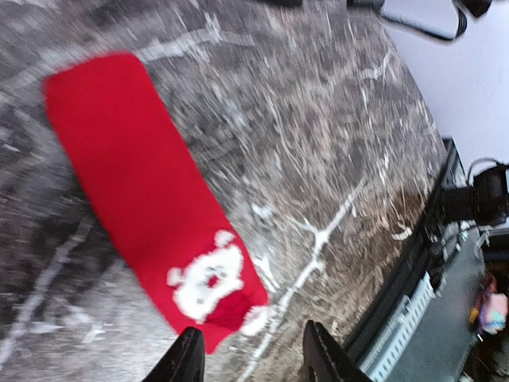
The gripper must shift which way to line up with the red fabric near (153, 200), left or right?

Confirmed: left.

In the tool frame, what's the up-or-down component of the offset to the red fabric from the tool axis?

The red fabric is 0.007 meters up.

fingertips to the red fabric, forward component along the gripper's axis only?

About 0.097 meters.

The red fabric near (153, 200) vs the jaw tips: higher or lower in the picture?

The red fabric near (153, 200) is higher in the picture.

